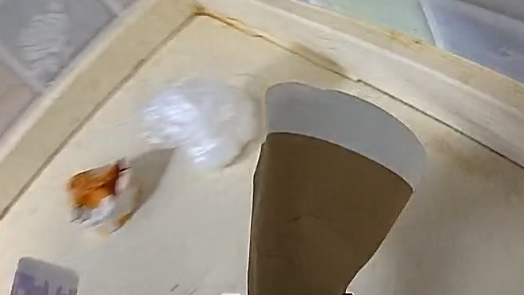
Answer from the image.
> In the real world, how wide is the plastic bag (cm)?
approx. 4.4cm
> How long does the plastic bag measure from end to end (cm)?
approx. 6.2cm
